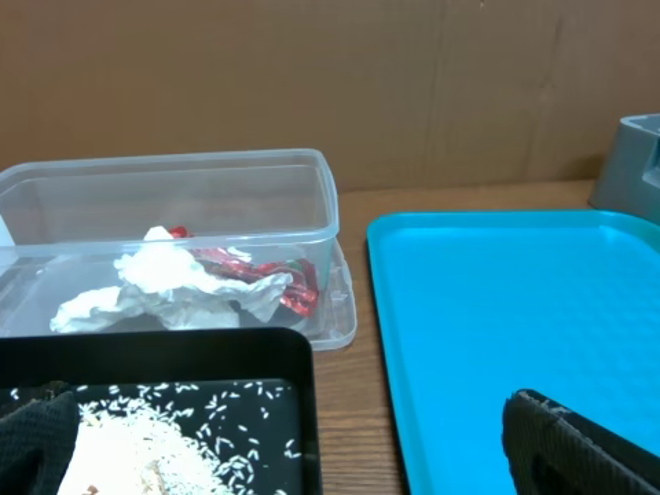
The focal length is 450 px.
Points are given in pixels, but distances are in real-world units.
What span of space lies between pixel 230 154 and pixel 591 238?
1.290 feet

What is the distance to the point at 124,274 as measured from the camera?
301mm

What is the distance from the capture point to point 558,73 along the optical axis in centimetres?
58.2

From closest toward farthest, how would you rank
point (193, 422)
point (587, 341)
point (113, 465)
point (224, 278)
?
1. point (113, 465)
2. point (193, 422)
3. point (224, 278)
4. point (587, 341)

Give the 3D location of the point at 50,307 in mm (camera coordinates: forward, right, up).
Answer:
(313, -207, -44)

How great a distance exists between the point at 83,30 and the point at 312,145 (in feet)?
1.01

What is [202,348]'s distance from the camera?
306mm

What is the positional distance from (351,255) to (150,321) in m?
0.23

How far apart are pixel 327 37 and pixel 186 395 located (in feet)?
1.41

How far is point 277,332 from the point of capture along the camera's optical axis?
0.30 m

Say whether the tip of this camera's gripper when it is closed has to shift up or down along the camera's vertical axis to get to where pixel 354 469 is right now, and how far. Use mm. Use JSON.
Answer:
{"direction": "down", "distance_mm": 97}

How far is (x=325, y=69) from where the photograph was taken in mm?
549

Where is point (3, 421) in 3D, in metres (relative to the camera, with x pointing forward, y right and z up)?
(0.068, -0.053, -0.028)

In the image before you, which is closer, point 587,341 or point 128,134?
point 587,341

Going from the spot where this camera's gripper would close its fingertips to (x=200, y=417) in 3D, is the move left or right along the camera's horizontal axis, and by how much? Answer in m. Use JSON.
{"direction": "left", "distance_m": 0.077}

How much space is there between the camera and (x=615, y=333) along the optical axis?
0.37 m

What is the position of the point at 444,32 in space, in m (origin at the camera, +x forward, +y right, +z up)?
(0.541, 0.135, 0.255)

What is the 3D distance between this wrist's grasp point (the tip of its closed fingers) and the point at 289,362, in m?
0.22

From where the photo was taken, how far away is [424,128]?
23.59 inches

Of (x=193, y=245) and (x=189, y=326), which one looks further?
(x=189, y=326)

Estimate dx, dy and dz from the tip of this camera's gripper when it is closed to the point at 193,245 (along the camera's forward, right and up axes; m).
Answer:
(0.194, -0.082, 0.035)

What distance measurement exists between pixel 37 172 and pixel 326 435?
1.234ft

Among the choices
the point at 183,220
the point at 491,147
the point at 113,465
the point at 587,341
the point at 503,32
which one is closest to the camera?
the point at 113,465

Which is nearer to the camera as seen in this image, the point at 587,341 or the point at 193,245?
the point at 193,245

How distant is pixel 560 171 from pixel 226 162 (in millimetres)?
473

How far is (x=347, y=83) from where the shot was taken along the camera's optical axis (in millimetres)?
559

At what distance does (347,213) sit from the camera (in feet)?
1.85
